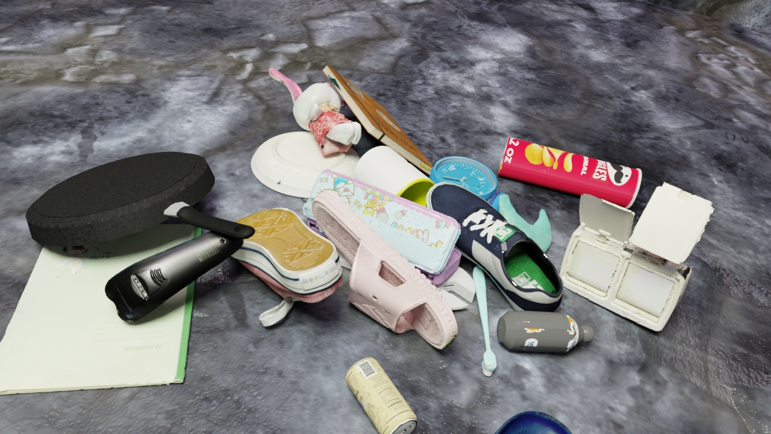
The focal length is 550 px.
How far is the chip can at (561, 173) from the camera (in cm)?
93.5
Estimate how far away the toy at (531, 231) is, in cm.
79.5
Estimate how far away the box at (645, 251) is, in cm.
66.7
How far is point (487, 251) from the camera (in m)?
0.672
